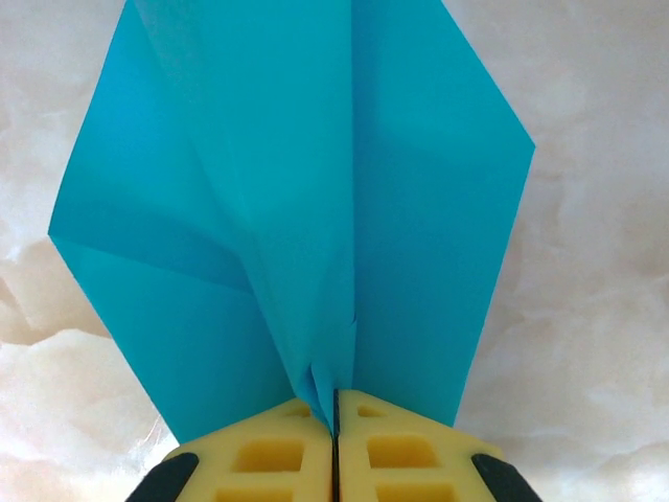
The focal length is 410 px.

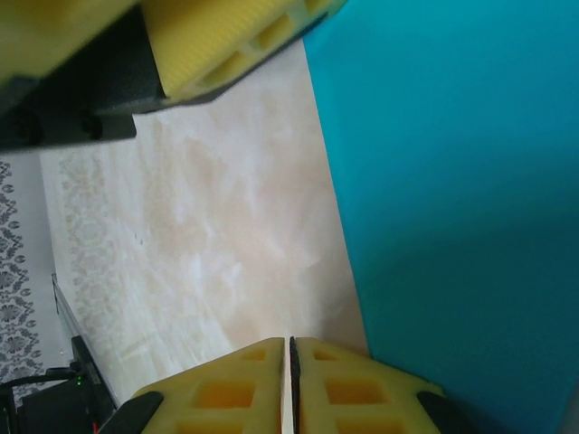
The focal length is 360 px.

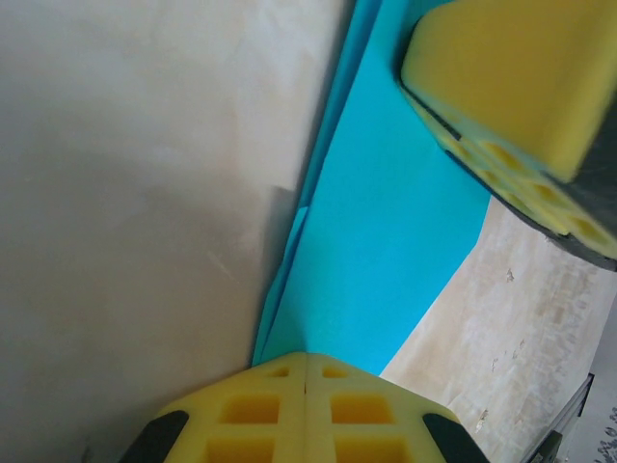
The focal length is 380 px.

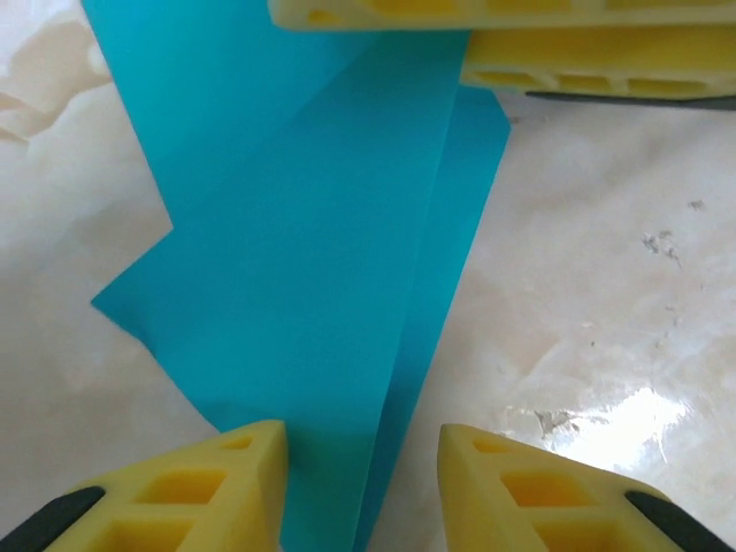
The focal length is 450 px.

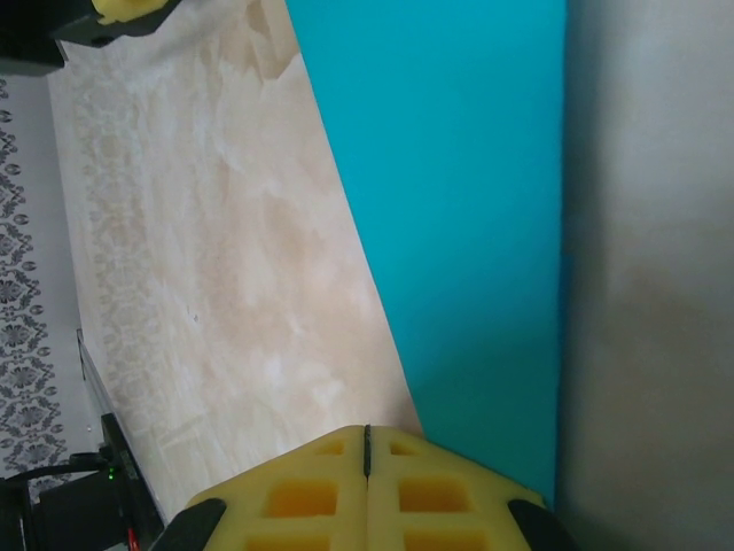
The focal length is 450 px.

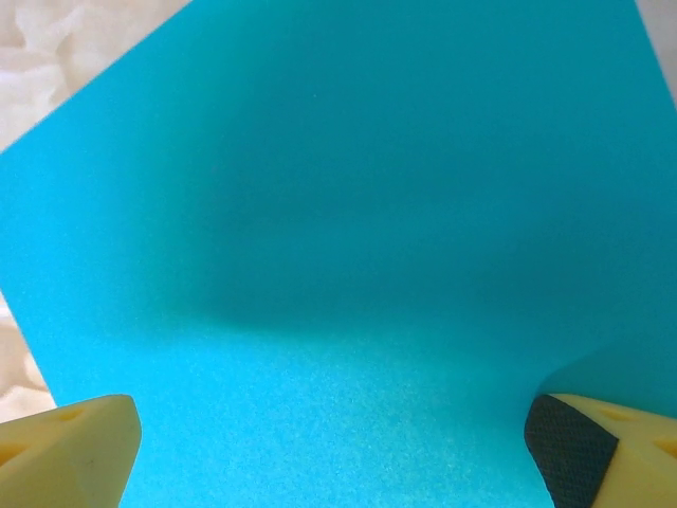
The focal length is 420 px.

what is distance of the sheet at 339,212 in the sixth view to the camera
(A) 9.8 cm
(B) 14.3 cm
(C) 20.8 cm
(A)
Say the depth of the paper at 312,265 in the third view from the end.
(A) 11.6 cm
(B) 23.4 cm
(A)
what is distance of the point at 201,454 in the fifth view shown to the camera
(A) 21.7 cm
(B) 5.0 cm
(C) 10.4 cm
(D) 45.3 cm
(A)
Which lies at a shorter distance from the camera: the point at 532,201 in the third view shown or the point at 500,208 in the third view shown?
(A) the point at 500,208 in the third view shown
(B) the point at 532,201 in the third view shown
(B)
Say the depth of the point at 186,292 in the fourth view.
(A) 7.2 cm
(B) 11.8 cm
(B)
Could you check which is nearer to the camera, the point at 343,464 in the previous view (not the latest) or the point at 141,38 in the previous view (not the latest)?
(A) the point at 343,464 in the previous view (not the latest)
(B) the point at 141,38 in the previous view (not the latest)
(A)
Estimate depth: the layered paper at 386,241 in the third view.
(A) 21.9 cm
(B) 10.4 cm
(B)
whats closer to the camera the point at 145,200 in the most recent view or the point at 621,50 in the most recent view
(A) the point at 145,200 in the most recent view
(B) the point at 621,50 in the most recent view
(B)
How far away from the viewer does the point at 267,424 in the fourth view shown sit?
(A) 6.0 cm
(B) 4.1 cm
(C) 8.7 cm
(C)
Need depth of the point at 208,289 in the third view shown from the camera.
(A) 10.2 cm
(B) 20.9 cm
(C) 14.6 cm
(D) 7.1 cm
(D)
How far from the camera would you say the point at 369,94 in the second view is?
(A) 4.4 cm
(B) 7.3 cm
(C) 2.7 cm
(B)
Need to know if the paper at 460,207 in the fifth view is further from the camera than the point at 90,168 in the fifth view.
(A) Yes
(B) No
(B)
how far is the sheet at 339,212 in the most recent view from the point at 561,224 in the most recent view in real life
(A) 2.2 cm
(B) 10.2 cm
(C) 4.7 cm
(C)
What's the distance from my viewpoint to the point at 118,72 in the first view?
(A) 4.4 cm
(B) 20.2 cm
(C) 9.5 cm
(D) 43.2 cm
(C)
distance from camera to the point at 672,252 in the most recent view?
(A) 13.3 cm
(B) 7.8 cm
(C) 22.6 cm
(B)
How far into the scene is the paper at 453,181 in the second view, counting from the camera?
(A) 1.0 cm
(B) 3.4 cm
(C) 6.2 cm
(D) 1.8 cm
(C)
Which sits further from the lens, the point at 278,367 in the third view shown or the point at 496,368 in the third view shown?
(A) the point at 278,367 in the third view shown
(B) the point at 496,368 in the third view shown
(B)
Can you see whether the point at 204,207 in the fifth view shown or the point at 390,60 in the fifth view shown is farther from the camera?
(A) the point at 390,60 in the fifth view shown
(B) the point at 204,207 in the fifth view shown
(B)
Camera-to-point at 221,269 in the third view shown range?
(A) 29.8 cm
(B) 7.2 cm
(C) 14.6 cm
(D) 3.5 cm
(B)
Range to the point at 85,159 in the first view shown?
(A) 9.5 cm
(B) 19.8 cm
(A)
